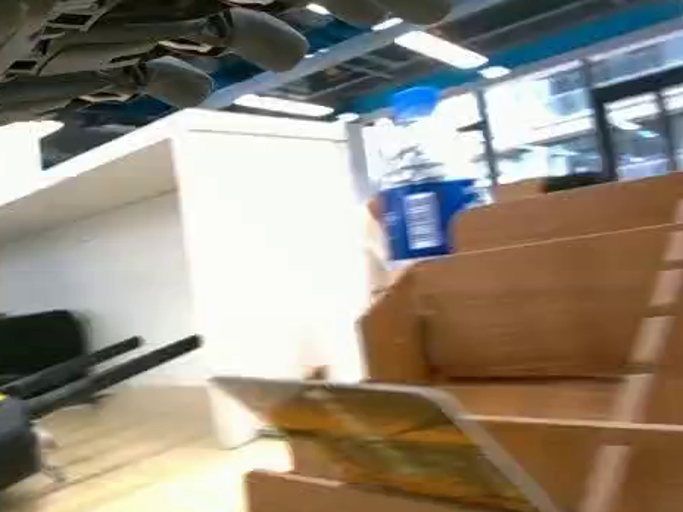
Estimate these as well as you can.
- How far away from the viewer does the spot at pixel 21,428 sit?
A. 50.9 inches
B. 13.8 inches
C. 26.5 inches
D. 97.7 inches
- B
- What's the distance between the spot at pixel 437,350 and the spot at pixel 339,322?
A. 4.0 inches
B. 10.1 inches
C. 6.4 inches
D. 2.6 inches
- B
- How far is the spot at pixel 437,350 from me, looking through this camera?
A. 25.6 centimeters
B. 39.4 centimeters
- A
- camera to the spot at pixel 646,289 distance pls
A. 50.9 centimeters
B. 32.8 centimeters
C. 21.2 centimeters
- C
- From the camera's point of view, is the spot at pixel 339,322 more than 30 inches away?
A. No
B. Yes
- A
